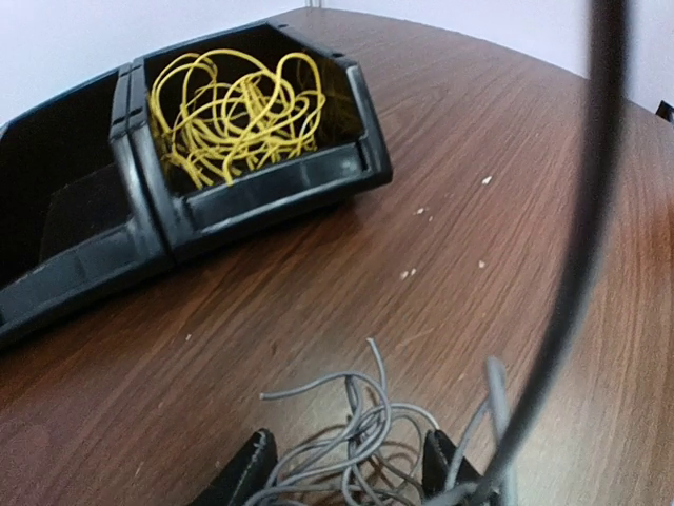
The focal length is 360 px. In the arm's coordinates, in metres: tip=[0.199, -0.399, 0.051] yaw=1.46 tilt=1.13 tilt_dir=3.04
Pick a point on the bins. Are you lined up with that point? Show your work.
Bins: at (264, 190)
Spot straight below the gripper: (349, 464)
Gap right in the image ≈ -0.041 m
Gap up in the image ≈ 0.111 m
Image right, in the arm's axes = (cos(yaw), sin(yaw)) = (cos(1.46), sin(1.46)) = (0.111, 0.994)
Image up, in the arm's axes = (-sin(yaw), cos(yaw)) = (-0.994, 0.111)
Move = gap right × image right + gap up × image up = -0.041 × (0.111, 0.994) + 0.111 × (-0.994, 0.111) = (-0.115, -0.028) m
New position = tip + move = (0.199, -0.399) + (-0.115, -0.028) = (0.084, -0.427) m
Length of the move = √((-0.115)² + (-0.028)²) = 0.118 m
Lined up (within 0.02 m)? 0.118 ≥ 0.02, so no
